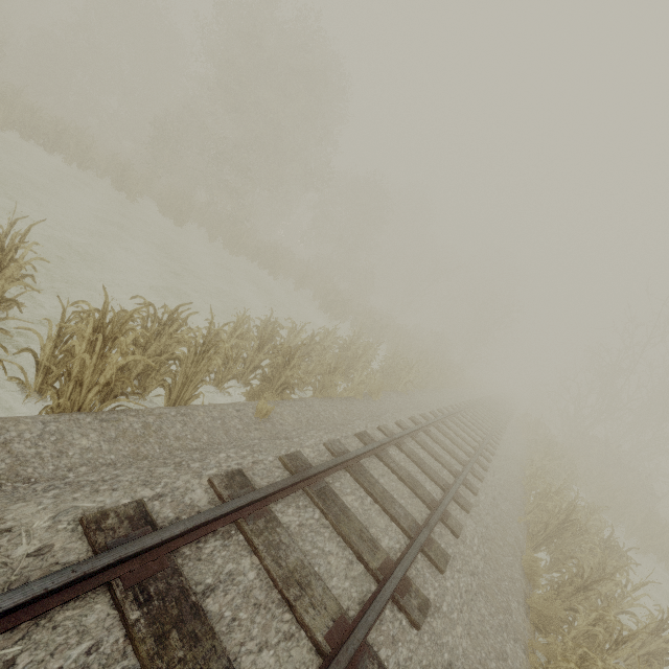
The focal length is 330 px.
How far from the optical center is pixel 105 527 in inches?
104

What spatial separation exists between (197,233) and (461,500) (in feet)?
66.7

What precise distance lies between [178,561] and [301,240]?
34.2 m

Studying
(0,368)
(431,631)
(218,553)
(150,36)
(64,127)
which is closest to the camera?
(218,553)

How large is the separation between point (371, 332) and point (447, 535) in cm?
1694

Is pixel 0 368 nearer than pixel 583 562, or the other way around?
pixel 0 368

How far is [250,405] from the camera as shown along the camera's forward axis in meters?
5.86

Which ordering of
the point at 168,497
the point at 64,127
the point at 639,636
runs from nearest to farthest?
the point at 168,497, the point at 639,636, the point at 64,127

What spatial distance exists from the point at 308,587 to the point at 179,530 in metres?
1.39

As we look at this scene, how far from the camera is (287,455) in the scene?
4.85 meters

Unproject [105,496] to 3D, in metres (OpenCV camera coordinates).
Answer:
(-2.00, 1.41, 2.91)

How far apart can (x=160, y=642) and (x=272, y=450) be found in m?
2.67

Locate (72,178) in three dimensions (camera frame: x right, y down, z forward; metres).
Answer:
(-12.29, -7.33, 15.70)

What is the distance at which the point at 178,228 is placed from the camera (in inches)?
735

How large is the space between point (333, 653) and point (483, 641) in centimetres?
266

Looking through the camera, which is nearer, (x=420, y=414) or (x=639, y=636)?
(x=639, y=636)

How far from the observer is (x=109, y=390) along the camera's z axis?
4566 millimetres

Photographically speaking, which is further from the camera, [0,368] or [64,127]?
[64,127]

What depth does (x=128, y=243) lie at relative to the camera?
12438mm

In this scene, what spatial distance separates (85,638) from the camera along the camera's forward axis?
6.86 ft

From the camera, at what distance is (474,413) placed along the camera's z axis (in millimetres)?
17094

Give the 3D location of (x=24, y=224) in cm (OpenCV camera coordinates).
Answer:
(-838, -298, 905)

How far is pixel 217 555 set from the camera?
9.94ft
